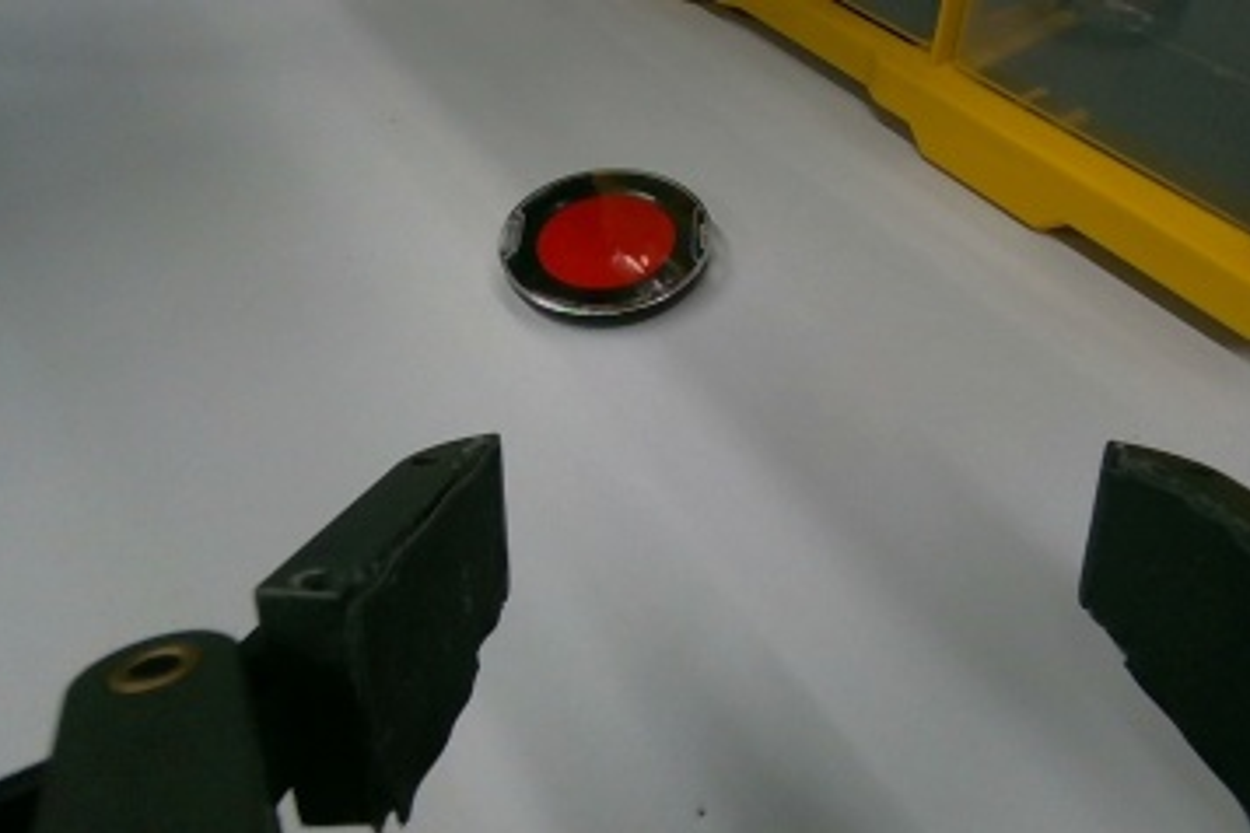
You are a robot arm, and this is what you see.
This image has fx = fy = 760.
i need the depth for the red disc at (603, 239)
around 22.2 centimeters

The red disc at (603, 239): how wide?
around 4.0 centimeters

